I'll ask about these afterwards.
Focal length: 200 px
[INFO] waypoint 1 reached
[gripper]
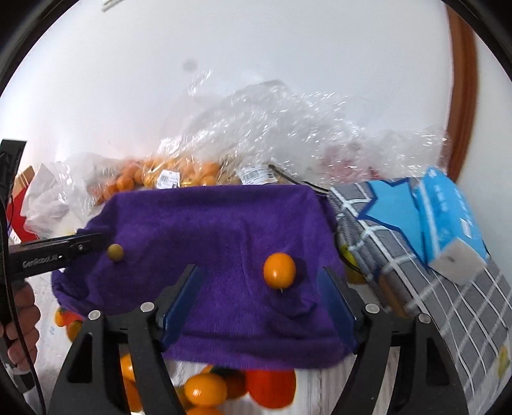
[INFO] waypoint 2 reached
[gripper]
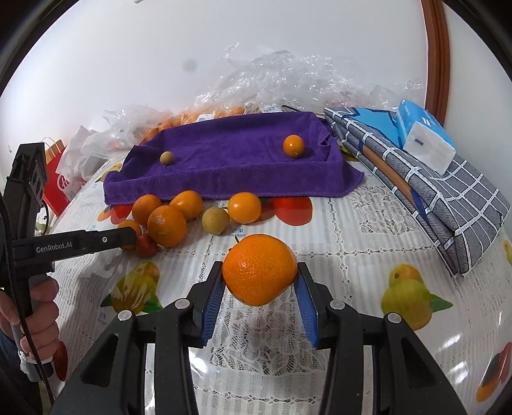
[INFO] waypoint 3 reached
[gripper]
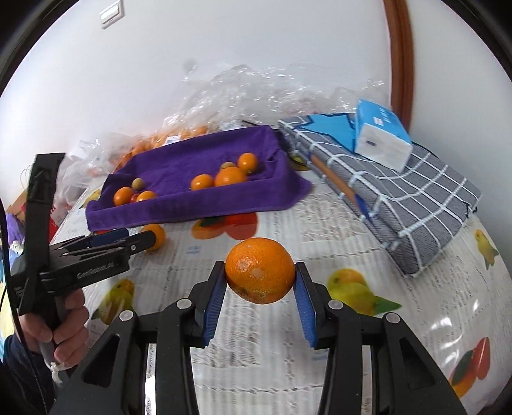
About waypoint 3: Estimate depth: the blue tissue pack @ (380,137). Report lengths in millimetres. 228
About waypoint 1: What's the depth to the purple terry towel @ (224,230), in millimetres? 253
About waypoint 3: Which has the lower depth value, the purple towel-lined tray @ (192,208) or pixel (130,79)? purple towel-lined tray @ (192,208)
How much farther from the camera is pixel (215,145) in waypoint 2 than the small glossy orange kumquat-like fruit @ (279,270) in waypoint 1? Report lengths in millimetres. 163
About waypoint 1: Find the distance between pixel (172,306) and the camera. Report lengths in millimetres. 71
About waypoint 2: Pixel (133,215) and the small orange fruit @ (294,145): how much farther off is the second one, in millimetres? 53
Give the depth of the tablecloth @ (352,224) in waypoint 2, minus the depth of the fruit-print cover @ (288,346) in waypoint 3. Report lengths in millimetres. 53
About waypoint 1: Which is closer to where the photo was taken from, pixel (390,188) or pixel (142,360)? pixel (142,360)
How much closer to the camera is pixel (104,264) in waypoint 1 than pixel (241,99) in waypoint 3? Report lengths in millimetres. 219
